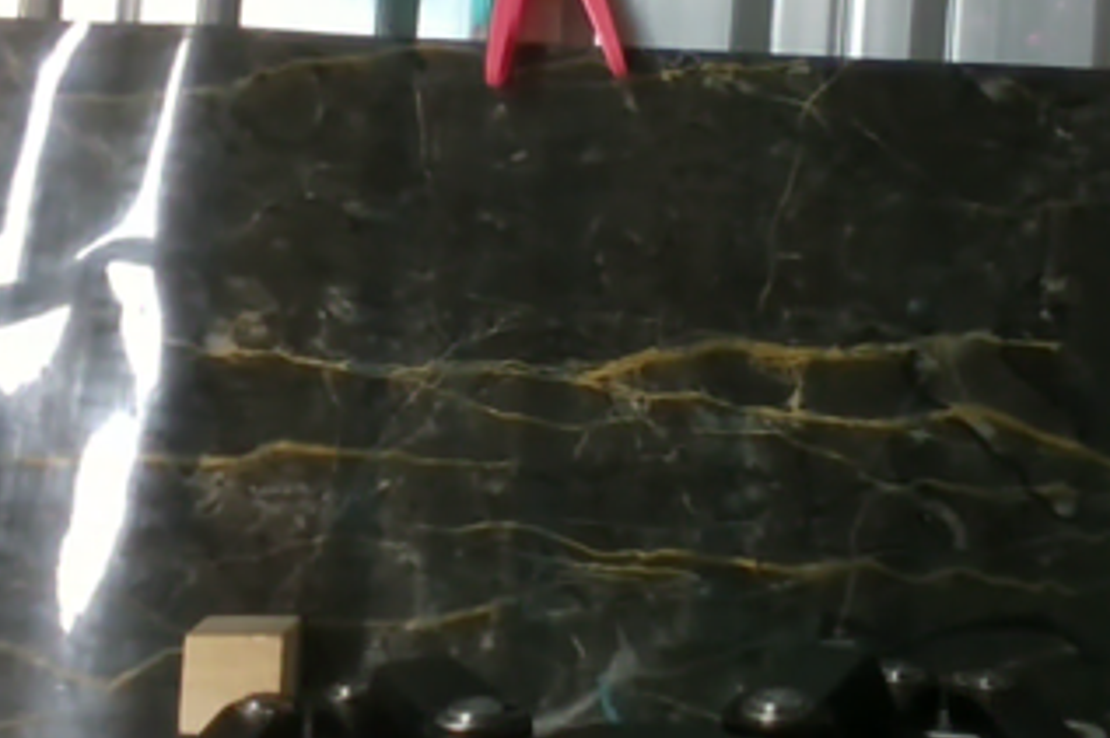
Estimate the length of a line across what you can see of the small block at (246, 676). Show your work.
Real size ≈ 2.3 cm
Edges: (183, 676), (292, 676)
Apparent size = 292 − 183 = 109 px
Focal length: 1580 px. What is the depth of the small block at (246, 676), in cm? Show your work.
Distance from the camera = focal length × real size ÷ apparent size = 1580 × 2.3 ÷ 109 = 33.3 cm
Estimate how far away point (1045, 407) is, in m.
0.342
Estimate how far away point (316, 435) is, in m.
0.345
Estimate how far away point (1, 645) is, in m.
0.344
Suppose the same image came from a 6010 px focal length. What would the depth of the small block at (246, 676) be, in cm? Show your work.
Distance from the camera = focal length × real size ÷ apparent size = 6010 × 2.3 ÷ 109 = 126.8 cm
